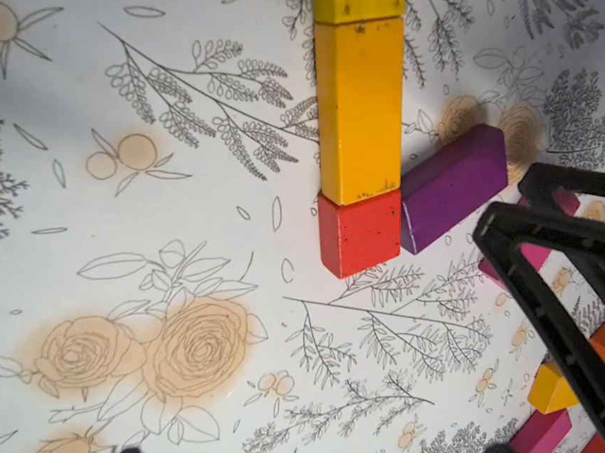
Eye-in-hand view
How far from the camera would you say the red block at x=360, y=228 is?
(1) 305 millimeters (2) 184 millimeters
2
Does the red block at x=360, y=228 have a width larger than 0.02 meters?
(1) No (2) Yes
2
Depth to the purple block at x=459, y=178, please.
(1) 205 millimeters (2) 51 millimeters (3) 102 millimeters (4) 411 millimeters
1
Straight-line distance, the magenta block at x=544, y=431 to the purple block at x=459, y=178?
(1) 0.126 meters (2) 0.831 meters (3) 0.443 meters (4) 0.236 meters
4
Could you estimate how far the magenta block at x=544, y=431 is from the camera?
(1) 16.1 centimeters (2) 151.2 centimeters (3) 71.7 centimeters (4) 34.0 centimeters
4
